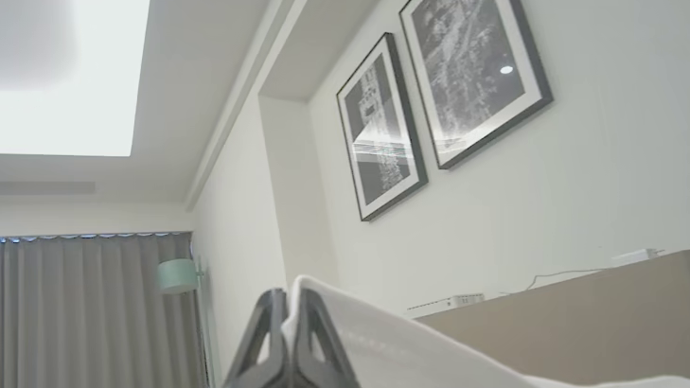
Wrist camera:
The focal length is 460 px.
**Question:** Distance of the beige cabinet at (626, 308) from the lens? (Unit: meters)
**Answer:** 0.82

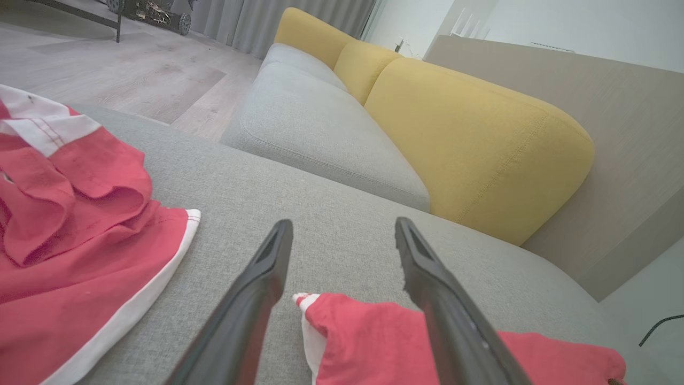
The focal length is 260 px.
**Question:** Distance of the spot at (313, 324) from the lens? (Unit: meters)
**Answer:** 0.16

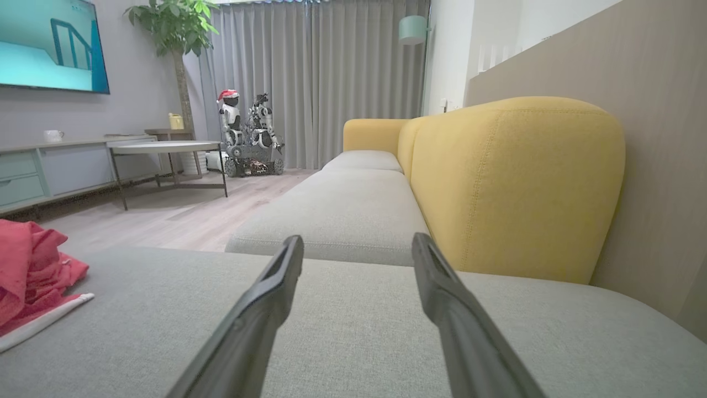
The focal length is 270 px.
**Question:** Distance of the spot at (178, 35) from the lens? (Unit: meters)
**Answer:** 2.76

